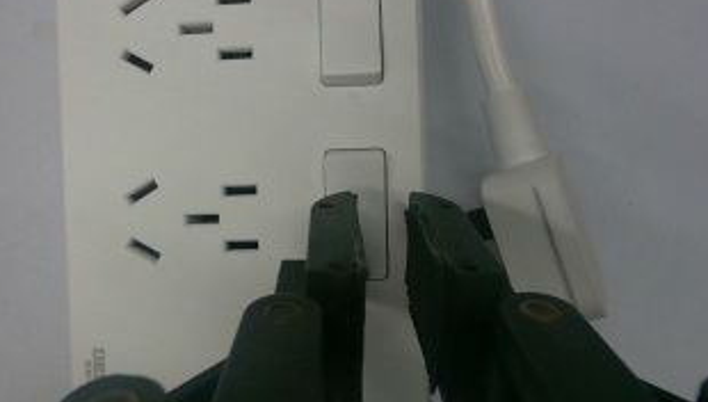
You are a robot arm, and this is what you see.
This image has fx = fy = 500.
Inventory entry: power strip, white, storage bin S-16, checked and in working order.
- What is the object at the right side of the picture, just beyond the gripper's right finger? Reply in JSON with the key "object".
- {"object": "white plug with a cable"}
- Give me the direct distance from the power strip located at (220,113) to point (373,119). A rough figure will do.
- About 35 millimeters apart.
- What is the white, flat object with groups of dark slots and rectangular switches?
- It is a power strip.
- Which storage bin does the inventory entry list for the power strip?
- The power strip is listed in storage bin S-16.
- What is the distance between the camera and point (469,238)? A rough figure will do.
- It's 81 millimeters away.
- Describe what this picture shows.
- A dark two-fingered gripper is over a white power strip with sockets and rocker switches, with a white plug and its cable lying beside it on a pale surface.
